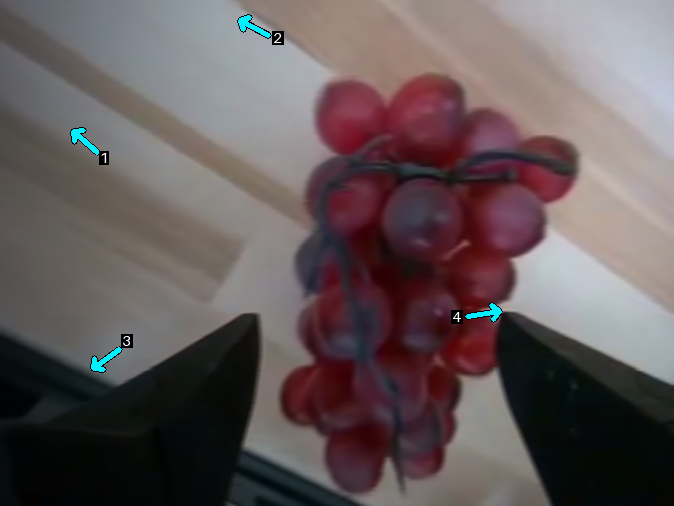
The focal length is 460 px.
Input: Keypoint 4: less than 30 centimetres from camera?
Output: yes
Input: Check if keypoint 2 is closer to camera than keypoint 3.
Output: yes
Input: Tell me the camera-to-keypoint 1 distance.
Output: Roughly 14.5 centimetres from the viewpoint.
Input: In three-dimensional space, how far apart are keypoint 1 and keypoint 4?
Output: That's roughly 15.5 centimetres.
